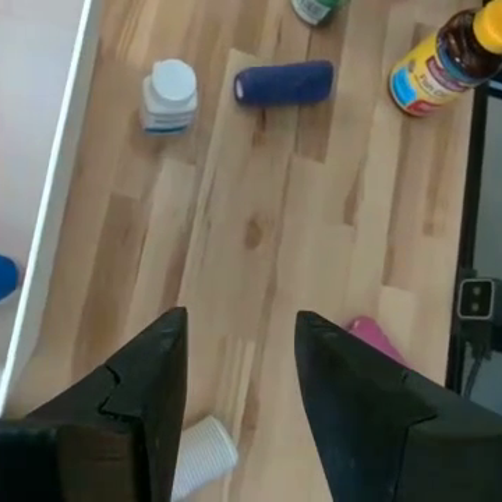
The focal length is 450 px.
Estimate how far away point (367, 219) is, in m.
0.51
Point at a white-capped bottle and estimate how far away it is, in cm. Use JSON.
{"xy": [169, 85], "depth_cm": 39.2}
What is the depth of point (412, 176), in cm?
53.1
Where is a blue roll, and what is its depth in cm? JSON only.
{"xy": [290, 84], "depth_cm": 47.3}
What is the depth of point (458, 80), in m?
0.46
